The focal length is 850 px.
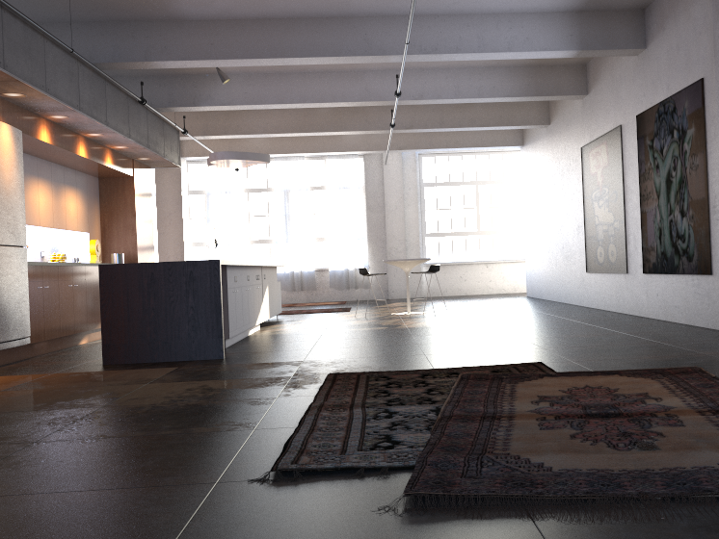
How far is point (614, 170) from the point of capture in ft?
40.1

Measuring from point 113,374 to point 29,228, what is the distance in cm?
498

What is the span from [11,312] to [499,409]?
20.0ft

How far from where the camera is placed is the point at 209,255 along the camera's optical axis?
72.1 feet

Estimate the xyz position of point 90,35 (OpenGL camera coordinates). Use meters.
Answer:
(-3.28, 2.87, -10.70)

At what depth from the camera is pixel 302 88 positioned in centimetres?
1359

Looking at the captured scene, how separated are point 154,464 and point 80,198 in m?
9.95

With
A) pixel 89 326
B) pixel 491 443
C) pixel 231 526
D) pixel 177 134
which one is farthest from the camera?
pixel 177 134

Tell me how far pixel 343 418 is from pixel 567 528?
2.14 metres

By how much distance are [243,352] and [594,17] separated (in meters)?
6.07

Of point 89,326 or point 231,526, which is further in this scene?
point 89,326

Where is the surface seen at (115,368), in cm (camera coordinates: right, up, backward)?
(-222, -90, -802)

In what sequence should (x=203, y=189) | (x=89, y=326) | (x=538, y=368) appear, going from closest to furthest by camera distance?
(x=538, y=368) → (x=89, y=326) → (x=203, y=189)

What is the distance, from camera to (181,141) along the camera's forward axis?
63.5 ft

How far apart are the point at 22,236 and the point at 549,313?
749 cm

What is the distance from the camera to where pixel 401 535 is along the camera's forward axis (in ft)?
8.44

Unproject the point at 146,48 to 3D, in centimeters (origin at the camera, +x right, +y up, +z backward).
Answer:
(-260, 271, -1070)

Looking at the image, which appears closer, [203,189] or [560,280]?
[560,280]

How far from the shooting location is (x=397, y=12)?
1053 centimetres

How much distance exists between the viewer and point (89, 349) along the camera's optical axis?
33.8ft

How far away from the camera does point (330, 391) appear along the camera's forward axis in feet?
18.5

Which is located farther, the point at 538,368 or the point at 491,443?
the point at 538,368

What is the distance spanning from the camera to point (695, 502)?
270 cm
